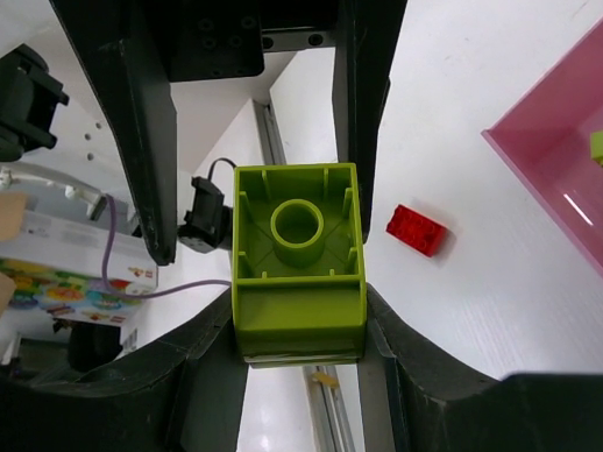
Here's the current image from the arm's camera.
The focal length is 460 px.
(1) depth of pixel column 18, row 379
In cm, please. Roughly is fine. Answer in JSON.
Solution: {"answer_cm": 244}
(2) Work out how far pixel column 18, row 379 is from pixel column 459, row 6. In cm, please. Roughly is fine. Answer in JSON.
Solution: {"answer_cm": 277}
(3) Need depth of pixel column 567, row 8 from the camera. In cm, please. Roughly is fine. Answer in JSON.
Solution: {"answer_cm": 39}
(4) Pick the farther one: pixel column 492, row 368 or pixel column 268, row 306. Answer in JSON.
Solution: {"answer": "pixel column 492, row 368"}
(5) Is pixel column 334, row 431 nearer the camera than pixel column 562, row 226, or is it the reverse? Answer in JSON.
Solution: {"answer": "pixel column 562, row 226"}
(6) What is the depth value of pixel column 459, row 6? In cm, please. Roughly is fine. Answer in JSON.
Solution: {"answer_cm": 49}
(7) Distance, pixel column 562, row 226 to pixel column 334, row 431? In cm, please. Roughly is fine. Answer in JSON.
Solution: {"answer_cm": 32}
